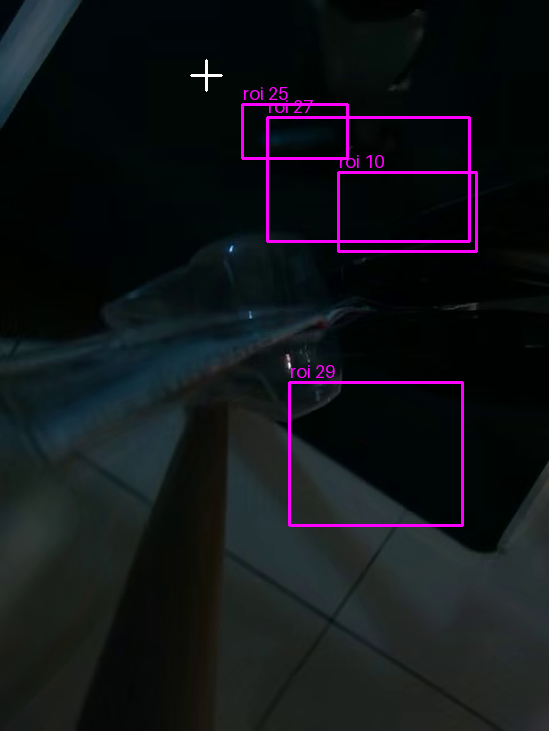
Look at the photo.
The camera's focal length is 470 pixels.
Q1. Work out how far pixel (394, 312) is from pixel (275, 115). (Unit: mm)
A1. Roughly 614 millimetres.

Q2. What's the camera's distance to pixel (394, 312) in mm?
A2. It's 80 millimetres away.

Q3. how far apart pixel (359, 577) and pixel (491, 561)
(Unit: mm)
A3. My estimate is 188 millimetres.

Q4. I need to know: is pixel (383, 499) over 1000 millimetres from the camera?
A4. no

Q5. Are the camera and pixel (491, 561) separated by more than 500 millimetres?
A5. yes

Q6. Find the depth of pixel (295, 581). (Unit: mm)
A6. I'd say 637 millimetres.

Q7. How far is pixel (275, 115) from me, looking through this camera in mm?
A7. Roughly 607 millimetres.

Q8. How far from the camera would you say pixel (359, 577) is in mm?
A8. Maybe 641 millimetres.

